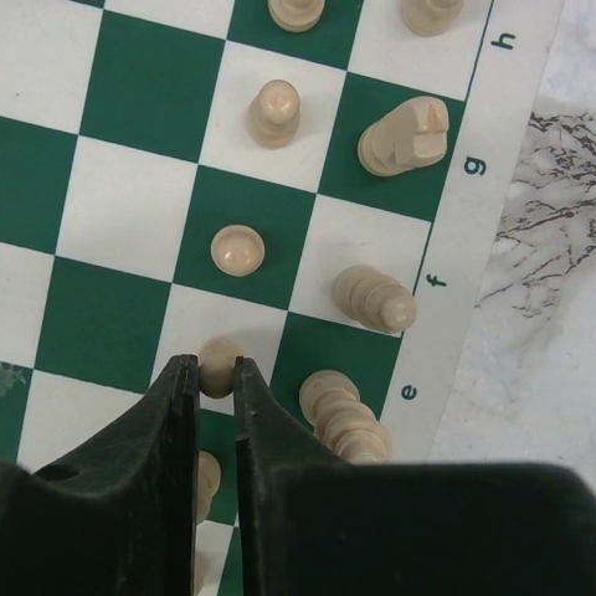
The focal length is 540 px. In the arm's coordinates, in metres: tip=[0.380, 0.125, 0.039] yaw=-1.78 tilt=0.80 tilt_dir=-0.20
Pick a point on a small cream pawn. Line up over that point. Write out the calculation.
Small cream pawn: at (216, 360)
Where the gripper would land: (220, 356)
Offset right in the picture ≈ 0.000 m
Offset up in the picture ≈ 0.003 m
Picture right, in the arm's axes = (cos(yaw), sin(yaw)) = (cos(-1.78), sin(-1.78)) = (-0.208, -0.978)
Picture up, in the arm's axes = (-sin(yaw), cos(yaw)) = (0.978, -0.208)
Move = offset right * picture right + offset up * picture up = 0.000 * (-0.208, -0.978) + 0.003 * (0.978, -0.208) = (0.003, -0.001) m
Goal = tip + move = (0.380, 0.125) + (0.003, -0.001) = (0.383, 0.124) m
Length of the move = sqrt(0.003^2 + (-0.001)^2) = 0.003 m
Lined up before moving (within 0.02 m)? 0.003 < 0.02, so yes
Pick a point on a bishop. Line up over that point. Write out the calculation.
Bishop: at (373, 299)
Where the gripper would land: (220, 356)
Offset right in the picture ≈ 0.040 m
Offset up in the picture ≈ 0.021 m
Picture right, in the arm's axes = (cos(yaw), sin(yaw)) = (cos(-1.78), sin(-1.78)) = (-0.208, -0.978)
Picture up, in the arm's axes = (-sin(yaw), cos(yaw)) = (0.978, -0.208)
Move = offset right * picture right + offset up * picture up = 0.040 * (-0.208, -0.978) + 0.021 * (0.978, -0.208) = (0.012, -0.043) m
Goal = tip + move = (0.380, 0.125) + (0.012, -0.043) = (0.392, 0.082) m
Length of the move = sqrt(0.012^2 + (-0.043)^2) = 0.045 m
Lined up before moving (within 0.02 m)? 0.045 >= 0.02, so no
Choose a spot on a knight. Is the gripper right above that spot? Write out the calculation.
Knight: at (406, 135)
Where the gripper would land: (220, 356)
Offset right in the picture ≈ 0.048 m
Offset up in the picture ≈ 0.060 m
Picture right, in the arm's axes = (cos(yaw), sin(yaw)) = (cos(-1.78), sin(-1.78)) = (-0.208, -0.978)
Picture up, in the arm's axes = (-sin(yaw), cos(yaw)) = (0.978, -0.208)
Move = offset right * picture right + offset up * picture up = 0.048 * (-0.208, -0.978) + 0.060 * (0.978, -0.208) = (0.049, -0.059) m
Goal = tip + move = (0.380, 0.125) + (0.049, -0.059) = (0.429, 0.066) m
Length of the move = sqrt(0.049^2 + (-0.059)^2) = 0.077 m
Lined up (within 0.02 m)? 0.077 >= 0.02, so no
